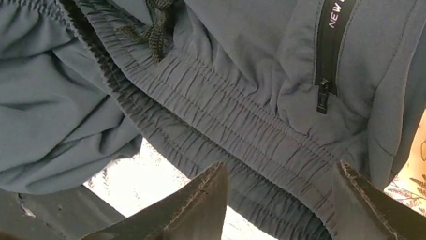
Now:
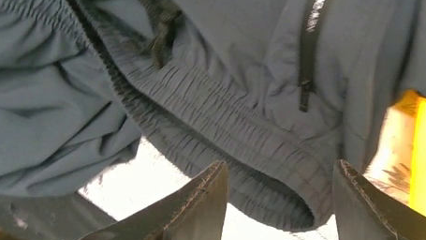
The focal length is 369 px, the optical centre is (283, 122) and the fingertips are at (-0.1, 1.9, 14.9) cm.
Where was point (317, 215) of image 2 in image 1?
[334, 237]
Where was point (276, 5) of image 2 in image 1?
out of view
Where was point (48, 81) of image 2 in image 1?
[40, 72]
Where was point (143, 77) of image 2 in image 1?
[141, 70]
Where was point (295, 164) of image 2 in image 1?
[312, 175]
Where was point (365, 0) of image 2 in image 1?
out of view
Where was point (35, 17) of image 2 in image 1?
[17, 2]
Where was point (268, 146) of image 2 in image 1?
[281, 151]
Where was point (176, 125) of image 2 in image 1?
[180, 122]
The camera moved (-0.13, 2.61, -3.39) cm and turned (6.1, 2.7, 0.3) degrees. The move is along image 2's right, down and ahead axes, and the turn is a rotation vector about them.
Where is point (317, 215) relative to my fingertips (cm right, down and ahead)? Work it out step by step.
Match in image 1: (334, 237)
Lens distortion: small
Corrected for the turn = (334, 237) rotated by (-6.1, -2.7, -0.3) degrees = (319, 281)
Disparity in y = 281 - 215 = 66 px
Pixels from centre = 281 - 122 = 159 px
Depth = (focal length * move down - pixels from centre * move ahead) / disparity = (369 * 2.61 - 159 * (-3.39)) / 66 = (963.09 - (-539.01)) / 66 = 1502.1 / 66 = 22.8 cm
Right of the camera = (x - centre x) * depth / focal length = (317 - 283) * 22.8 / 369 = 2.1 cm
Down from the camera = (y - centre y) * depth / focal length = (215 - 122) * 22.8 / 369 = 5.7 cm
From the fingertips = (right, down, depth) - fingertips = (2.1, 5.7, 22.8) - (-0.1, 1.9, 14.9) = (2.2, 3.8, 7.9) cm
Would closing now pinch that exact spot? no
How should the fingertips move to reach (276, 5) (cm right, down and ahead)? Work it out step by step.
Match in image 1: out of view, so can't triangulate
Depth ~ 24.0 cm
Right of the camera = (x - centre x) * depth / focal length = (276 - 283) * 24.0 / 369 = -0.5 cm
Down from the camera = (y - centre y) * depth / focal length = (5 - 122) * 24.0 / 369 = -7.6 cm
From the fingertips = (right, down, depth) - fingertips = (-0.5, -7.6, 24.0) - (-0.1, 1.9, 14.9) = (-0.4, -9.5, 9.1) cm
Would closing now pinch that exact spot? no
